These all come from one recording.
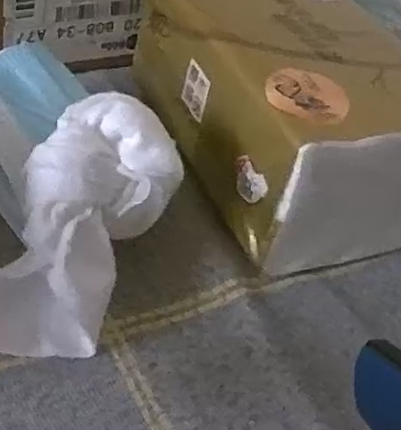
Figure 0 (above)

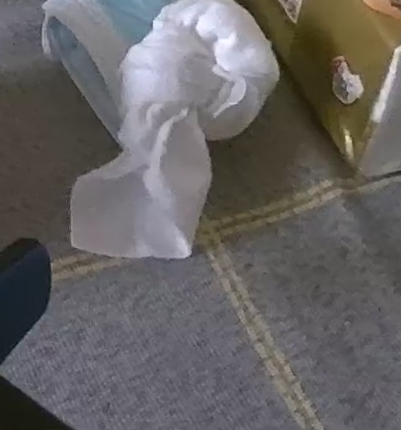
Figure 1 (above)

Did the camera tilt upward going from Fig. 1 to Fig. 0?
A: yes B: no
A
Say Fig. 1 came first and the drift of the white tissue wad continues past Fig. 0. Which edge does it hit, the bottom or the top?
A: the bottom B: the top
A
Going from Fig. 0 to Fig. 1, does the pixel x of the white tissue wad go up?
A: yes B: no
A
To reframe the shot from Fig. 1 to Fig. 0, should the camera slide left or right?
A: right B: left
A
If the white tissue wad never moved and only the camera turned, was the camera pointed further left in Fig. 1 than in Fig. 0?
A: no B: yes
B
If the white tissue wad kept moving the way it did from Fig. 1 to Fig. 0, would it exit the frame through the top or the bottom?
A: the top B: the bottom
B
